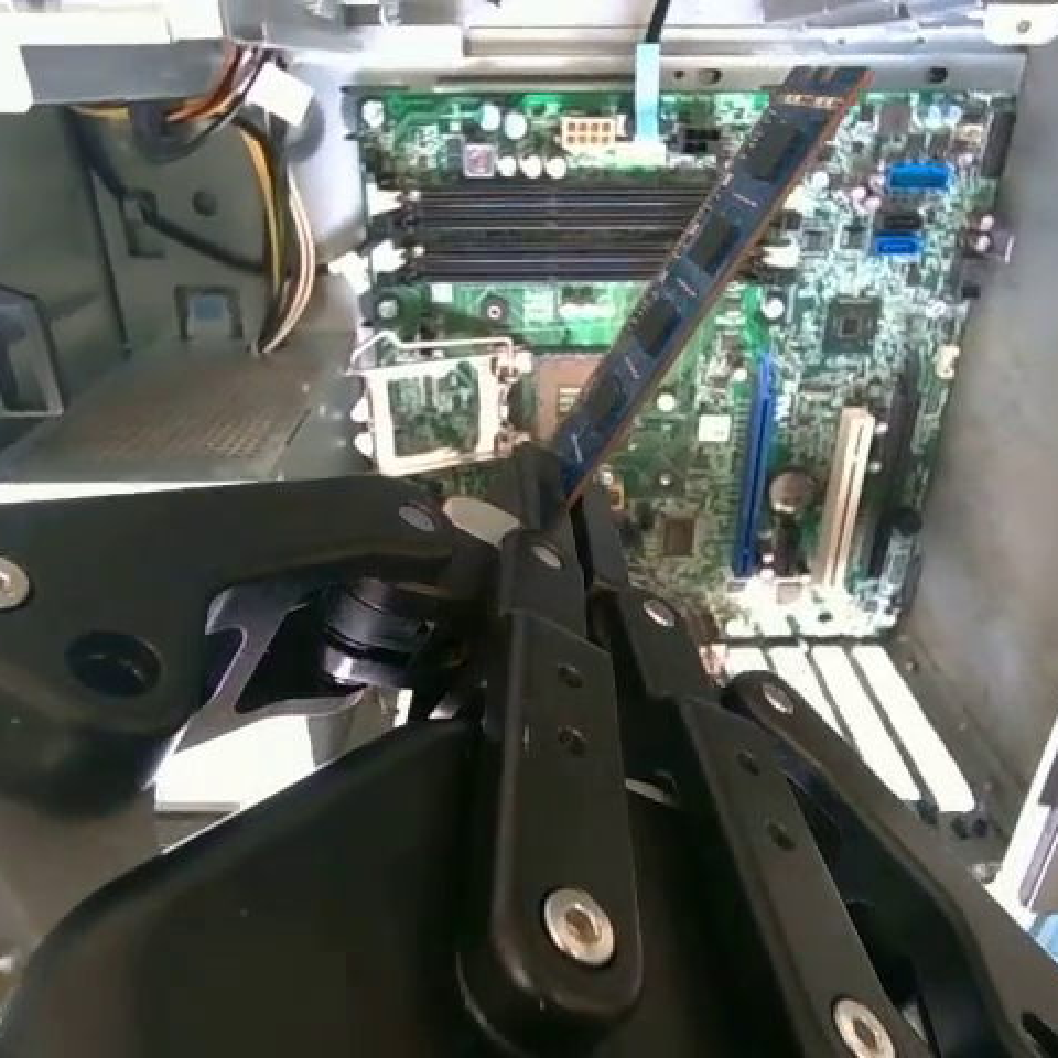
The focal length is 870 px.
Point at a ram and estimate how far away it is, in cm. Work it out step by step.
Position in the image: (699, 265)
Edge pixels: (565, 458), (836, 69)
Apparent size = sqrt((836 - 565)**2 + (458 - 69)**2) = 474 px
True size ~ 7.5 cm
Depth = focal length * true size / apparent size = 870 * 7.5 / 474 = 13.8 cm
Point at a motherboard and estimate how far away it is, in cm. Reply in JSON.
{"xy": [854, 289], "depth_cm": 34.9}
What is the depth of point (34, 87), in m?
0.190
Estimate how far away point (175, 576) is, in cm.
8.1
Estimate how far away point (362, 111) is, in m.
0.318
